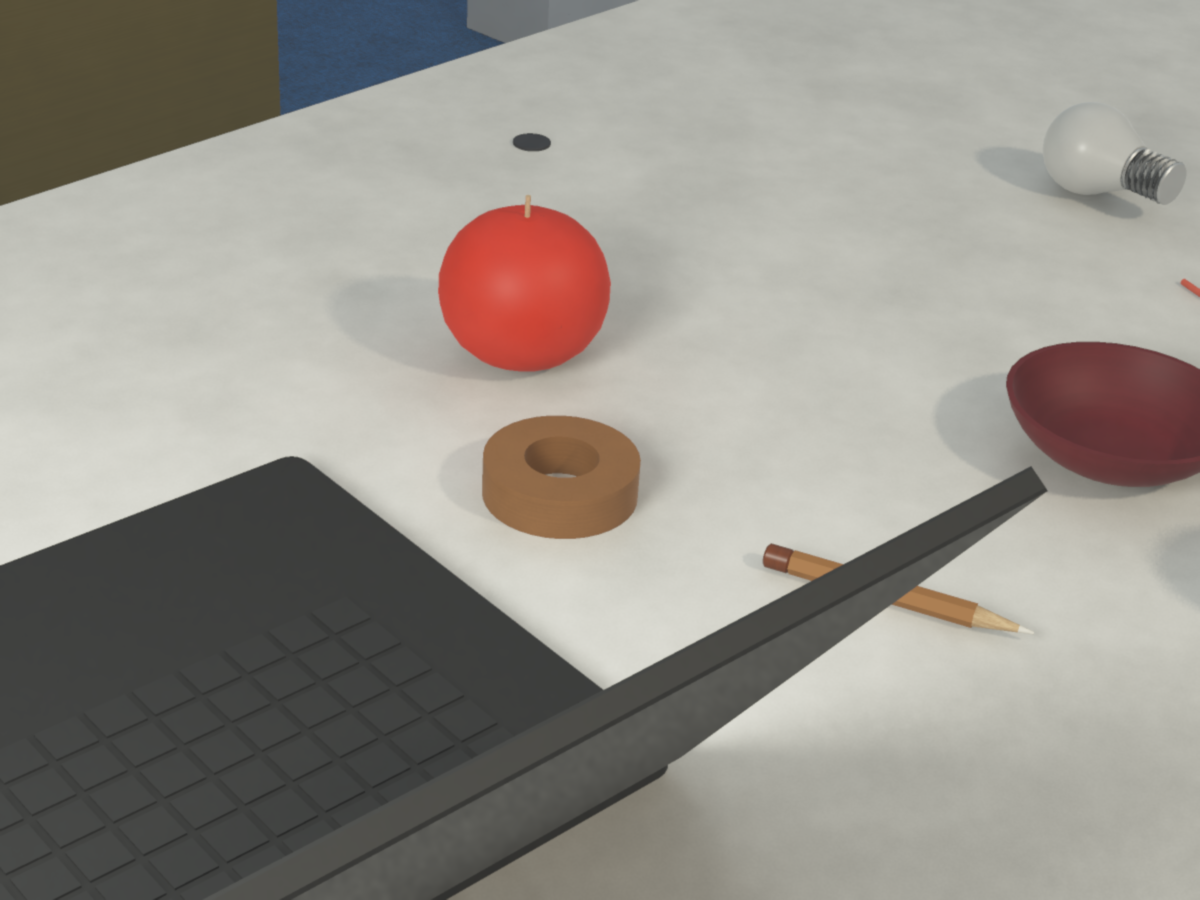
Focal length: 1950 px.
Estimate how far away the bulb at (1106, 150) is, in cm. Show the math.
Actual span ≈ 7.3 cm
Edge pixels: (1043, 142), (1174, 159)
Apparent span = √((1174 − 1043)² + (159 − 142)²) = 132 px
Depth = focal length × actual span / apparent span = 1950 × 7.3 / 132 = 107.8 cm
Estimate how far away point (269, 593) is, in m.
0.74
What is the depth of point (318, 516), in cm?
78.9
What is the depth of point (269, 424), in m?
0.87
